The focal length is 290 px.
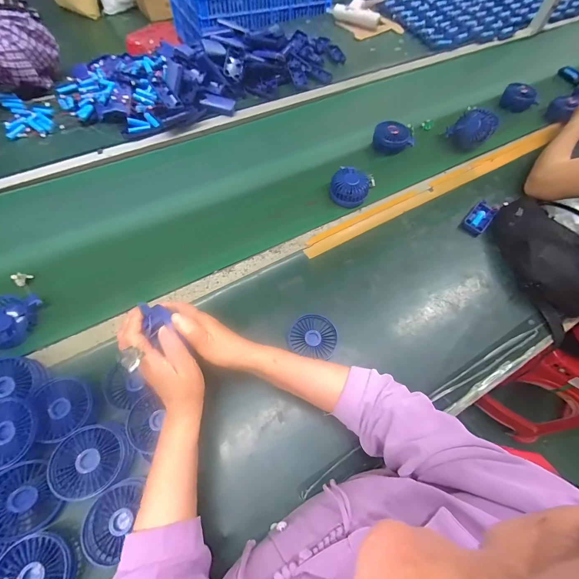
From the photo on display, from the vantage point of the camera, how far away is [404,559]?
0.658 ft

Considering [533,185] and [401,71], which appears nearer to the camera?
[533,185]

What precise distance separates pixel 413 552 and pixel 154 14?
2921mm

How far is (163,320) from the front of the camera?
351 mm

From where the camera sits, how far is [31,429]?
40.3 centimetres

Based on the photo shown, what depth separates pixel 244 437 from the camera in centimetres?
43.4

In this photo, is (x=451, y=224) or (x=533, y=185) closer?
(x=451, y=224)

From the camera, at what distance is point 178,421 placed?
358 millimetres

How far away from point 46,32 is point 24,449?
90.5 centimetres

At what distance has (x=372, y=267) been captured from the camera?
1.887 ft

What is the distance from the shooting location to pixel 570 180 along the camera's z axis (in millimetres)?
624

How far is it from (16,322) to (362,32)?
3.955ft

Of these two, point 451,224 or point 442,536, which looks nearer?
point 442,536

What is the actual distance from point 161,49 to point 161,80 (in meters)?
0.100

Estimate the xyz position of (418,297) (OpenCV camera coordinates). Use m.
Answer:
(0.252, 0.018, 0.557)

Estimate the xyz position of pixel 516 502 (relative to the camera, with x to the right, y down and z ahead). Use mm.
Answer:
(164, 154, 196)

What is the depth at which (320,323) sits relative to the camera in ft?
1.715

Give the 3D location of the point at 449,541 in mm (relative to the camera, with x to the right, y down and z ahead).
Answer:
(114, 179, 193)

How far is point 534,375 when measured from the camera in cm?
84.3

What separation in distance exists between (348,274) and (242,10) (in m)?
1.183

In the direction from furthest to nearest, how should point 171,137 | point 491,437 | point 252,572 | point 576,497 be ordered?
1. point 491,437
2. point 171,137
3. point 252,572
4. point 576,497

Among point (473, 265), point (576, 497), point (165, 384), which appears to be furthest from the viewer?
point (473, 265)

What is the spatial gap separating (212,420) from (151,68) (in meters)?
0.838
